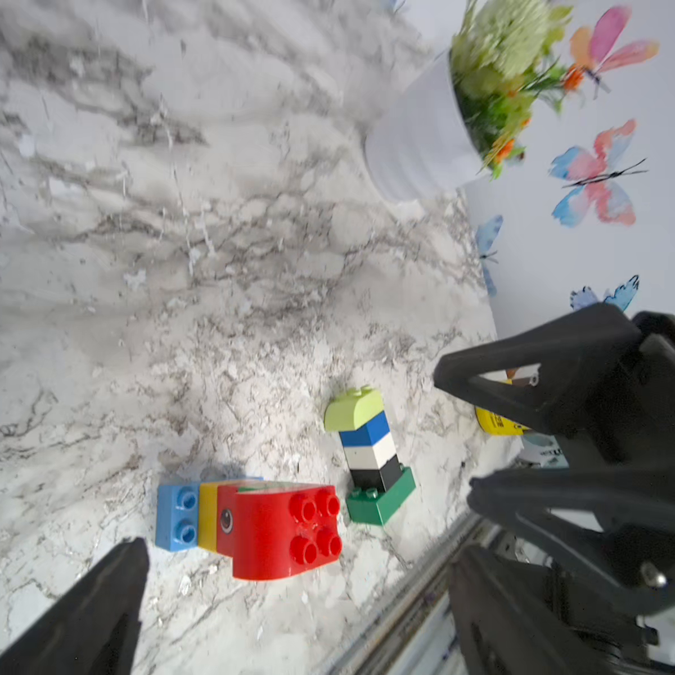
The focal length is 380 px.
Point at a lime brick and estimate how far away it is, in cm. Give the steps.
Location: (355, 406)
Edge pixels: (324, 426), (380, 394)
Size in pixels = √((380 − 324)² + (426 − 394)²) = 64 px
Actual size ≈ 5.5 cm
Distance = focal length × actual size ÷ size in pixels = 380 × 5.5 ÷ 64 = 32.7 cm
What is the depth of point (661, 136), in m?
0.56
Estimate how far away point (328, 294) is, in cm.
36.1
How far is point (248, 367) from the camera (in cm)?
28.2
